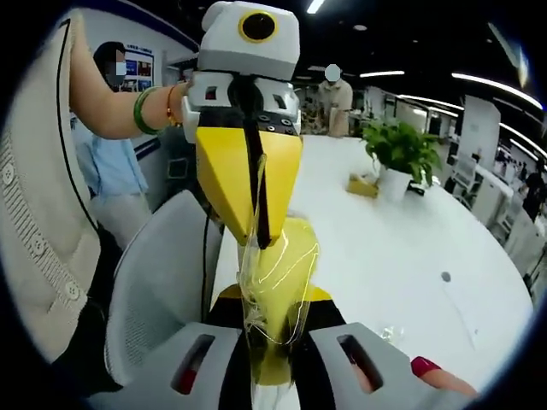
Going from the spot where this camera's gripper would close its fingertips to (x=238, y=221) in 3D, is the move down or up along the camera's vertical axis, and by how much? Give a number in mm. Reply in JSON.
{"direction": "up", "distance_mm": 46}

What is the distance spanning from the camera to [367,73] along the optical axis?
3796 mm

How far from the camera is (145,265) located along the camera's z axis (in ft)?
0.833

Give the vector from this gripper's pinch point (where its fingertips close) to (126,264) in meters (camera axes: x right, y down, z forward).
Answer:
(-0.263, 0.050, 0.088)

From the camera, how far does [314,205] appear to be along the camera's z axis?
620 millimetres

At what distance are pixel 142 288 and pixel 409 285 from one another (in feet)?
1.859

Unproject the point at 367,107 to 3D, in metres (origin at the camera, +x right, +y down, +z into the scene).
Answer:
(2.766, -2.858, 4.382)

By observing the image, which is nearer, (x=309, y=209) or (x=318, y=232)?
(x=318, y=232)

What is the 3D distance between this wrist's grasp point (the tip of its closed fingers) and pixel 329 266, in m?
0.309

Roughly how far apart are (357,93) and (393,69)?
1.463 m

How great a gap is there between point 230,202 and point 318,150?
1.247m

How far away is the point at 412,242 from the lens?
433mm

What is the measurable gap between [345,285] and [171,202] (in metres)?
0.432

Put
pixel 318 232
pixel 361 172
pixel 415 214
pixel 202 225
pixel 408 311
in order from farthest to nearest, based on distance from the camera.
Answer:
pixel 361 172 → pixel 415 214 → pixel 318 232 → pixel 202 225 → pixel 408 311

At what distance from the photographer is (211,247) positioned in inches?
17.56

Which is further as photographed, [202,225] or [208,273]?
[202,225]

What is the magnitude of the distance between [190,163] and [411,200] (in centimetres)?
198.1

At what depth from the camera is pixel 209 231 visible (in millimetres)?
460

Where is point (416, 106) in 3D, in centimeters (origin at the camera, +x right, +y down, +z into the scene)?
(405.9, -275.1, 342.6)

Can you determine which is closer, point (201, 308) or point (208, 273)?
point (201, 308)

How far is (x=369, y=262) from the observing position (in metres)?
0.392

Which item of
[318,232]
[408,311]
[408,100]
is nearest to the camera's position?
[408,311]

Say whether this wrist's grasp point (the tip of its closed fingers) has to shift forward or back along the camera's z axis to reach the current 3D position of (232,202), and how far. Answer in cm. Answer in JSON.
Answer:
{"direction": "back", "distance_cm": 4.0}

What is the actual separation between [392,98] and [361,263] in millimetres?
5662

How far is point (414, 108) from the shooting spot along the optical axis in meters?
3.506

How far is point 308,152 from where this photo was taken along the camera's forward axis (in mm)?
1187

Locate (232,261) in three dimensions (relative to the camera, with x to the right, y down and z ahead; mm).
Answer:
(-101, 144, 412)
